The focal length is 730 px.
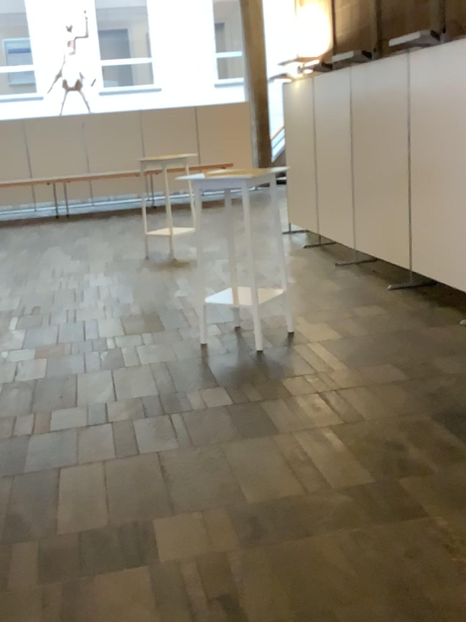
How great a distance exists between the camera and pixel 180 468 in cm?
334

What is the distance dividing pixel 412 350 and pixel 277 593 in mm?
2512

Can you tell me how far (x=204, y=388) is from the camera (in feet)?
14.1

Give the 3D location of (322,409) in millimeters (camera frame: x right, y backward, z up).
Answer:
(467, -3874, -513)

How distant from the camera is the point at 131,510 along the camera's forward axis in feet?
9.83

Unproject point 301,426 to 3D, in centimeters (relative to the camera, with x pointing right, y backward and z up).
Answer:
(34, -369, -57)

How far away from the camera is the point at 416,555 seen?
101 inches

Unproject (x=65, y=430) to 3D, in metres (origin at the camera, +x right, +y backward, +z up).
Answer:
(-0.88, -3.84, -0.63)

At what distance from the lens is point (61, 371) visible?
4745mm

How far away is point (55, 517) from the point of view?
2.98 m

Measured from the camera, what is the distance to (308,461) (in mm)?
3313

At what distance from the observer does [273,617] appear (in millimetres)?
2309

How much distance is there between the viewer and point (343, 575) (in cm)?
249
